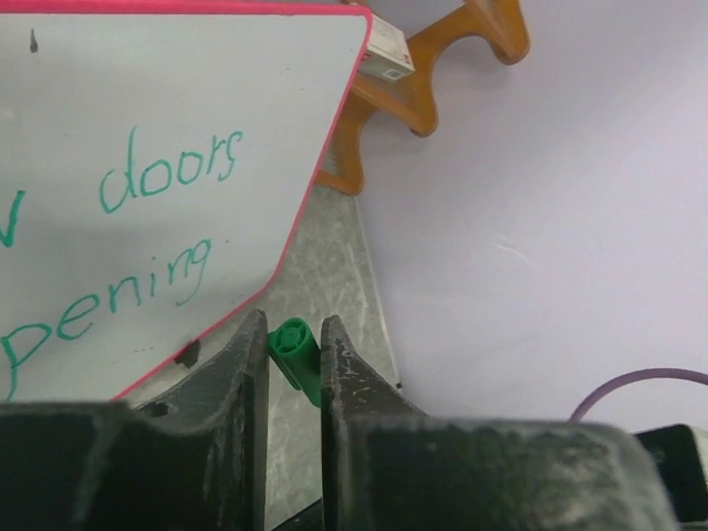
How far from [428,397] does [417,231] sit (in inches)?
10.50

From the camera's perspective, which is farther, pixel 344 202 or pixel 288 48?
pixel 344 202

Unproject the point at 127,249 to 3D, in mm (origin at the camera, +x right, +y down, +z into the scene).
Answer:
(-131, -9, 268)

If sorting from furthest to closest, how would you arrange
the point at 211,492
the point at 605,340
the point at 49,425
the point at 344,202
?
the point at 344,202
the point at 605,340
the point at 211,492
the point at 49,425

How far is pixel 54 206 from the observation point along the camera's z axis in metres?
0.20

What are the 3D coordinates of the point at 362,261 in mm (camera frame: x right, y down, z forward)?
(12, -6, 753)

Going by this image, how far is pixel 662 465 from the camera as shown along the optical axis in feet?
0.74

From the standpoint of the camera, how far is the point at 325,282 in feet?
2.18

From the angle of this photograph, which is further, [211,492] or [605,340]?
[605,340]

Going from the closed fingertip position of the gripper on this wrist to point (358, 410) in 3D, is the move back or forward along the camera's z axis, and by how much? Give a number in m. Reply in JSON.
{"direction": "back", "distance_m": 0.070}

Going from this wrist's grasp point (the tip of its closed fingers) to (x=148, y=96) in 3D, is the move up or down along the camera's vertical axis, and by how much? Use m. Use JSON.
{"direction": "up", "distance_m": 0.097}

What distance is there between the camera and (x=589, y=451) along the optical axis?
34 mm

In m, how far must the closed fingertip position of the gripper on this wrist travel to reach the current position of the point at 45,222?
0.14

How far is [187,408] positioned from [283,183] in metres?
0.34

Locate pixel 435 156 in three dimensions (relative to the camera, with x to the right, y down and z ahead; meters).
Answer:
(0.125, -0.169, 0.753)

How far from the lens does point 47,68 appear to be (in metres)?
0.17

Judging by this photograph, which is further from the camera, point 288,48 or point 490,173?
point 490,173

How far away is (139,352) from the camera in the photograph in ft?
1.16

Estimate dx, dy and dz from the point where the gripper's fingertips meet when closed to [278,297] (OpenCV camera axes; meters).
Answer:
(-0.077, 0.020, 0.433)

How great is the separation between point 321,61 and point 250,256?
182 millimetres

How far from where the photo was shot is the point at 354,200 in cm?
77.7

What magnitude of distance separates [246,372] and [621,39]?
69.2 cm

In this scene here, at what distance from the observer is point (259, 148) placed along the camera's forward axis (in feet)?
1.09

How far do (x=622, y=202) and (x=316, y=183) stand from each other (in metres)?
0.40

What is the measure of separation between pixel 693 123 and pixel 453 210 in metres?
0.30

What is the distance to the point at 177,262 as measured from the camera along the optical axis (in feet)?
1.07

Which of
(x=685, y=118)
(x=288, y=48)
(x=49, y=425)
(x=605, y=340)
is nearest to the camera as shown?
(x=49, y=425)
